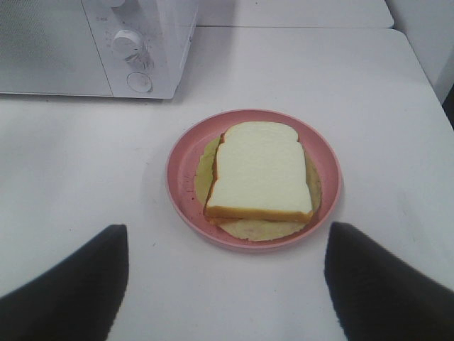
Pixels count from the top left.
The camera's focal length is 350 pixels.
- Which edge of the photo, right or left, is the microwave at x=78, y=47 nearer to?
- left
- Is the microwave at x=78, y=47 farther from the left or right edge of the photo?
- right
